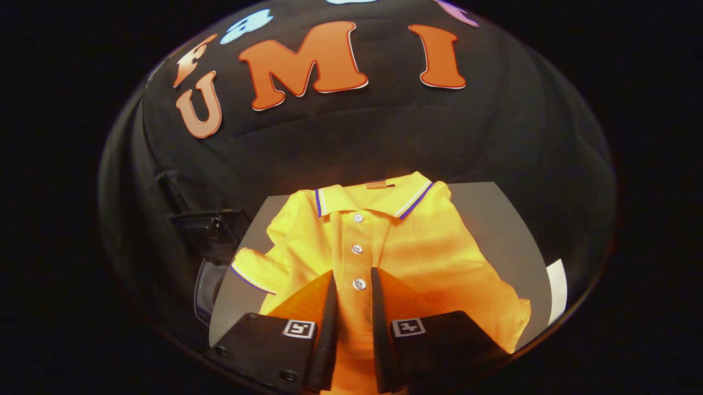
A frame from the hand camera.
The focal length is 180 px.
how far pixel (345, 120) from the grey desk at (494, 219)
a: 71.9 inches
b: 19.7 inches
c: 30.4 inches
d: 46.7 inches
b
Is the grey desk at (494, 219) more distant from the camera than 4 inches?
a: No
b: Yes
b
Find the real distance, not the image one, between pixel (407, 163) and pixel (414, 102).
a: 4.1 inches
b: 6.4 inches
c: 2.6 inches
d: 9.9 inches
d
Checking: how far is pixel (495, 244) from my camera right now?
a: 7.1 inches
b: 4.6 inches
a
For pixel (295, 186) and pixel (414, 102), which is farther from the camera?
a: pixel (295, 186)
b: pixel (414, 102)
a
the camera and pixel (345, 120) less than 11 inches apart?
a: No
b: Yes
a
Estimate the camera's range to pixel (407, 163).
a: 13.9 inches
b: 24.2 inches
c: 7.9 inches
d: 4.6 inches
b
